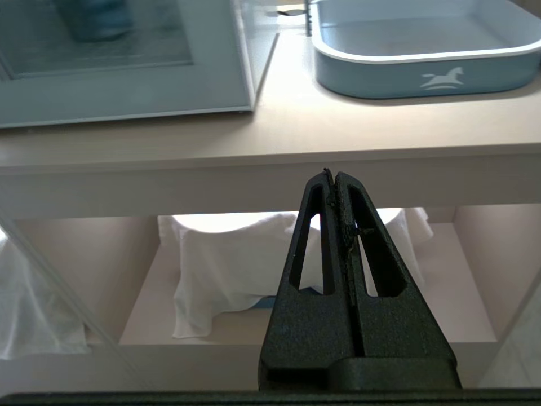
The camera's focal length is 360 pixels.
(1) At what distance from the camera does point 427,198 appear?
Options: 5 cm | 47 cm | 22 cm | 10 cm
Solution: 47 cm
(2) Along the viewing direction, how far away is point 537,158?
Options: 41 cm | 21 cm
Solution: 41 cm
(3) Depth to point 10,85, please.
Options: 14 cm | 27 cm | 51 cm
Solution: 51 cm
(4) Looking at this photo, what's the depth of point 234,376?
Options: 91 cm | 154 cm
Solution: 91 cm
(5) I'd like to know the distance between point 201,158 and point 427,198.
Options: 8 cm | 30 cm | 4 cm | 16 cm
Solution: 30 cm
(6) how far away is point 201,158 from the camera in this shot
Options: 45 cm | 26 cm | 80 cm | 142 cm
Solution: 45 cm
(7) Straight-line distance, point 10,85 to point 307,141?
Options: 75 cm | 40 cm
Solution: 40 cm
